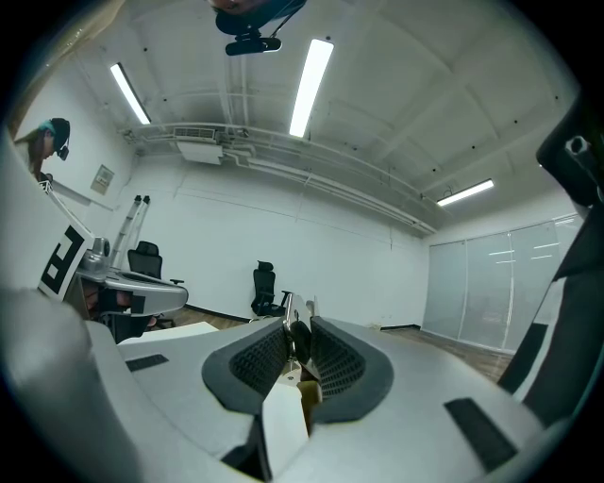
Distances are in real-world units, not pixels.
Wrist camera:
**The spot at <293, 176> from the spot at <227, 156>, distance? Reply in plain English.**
Between the spot at <293, 176> and the spot at <227, 156>, the distance is 4.2 feet.

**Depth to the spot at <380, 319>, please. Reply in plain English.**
Relative to the camera, the spot at <380, 319> sits at a depth of 9.2 feet.

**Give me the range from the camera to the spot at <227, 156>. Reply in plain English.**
The camera depth at the spot at <227, 156> is 7.1 feet.

